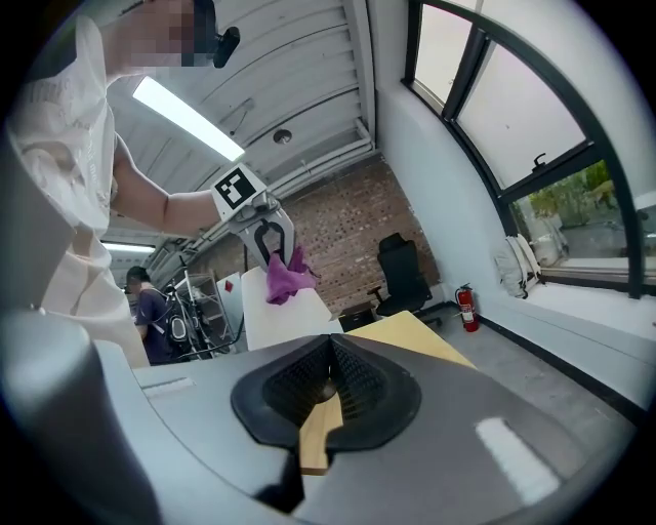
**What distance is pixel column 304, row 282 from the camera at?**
Approximately 0.27 metres.

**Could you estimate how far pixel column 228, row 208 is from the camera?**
0.23 metres, roughly.

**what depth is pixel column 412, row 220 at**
The depth is 2.02 metres.

